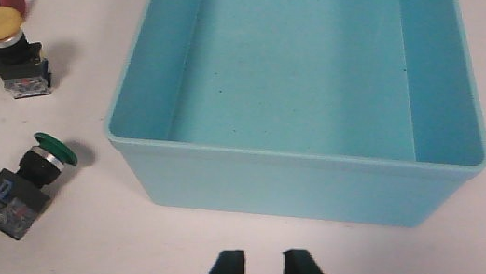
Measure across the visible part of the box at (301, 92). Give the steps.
Actual span ≈ 23.8 cm
Opposite edges: (118, 92), (475, 92)
Span in pixels = 475 − 118 = 357 px
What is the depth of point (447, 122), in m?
0.342
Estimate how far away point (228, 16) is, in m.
0.496
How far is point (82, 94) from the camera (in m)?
0.441
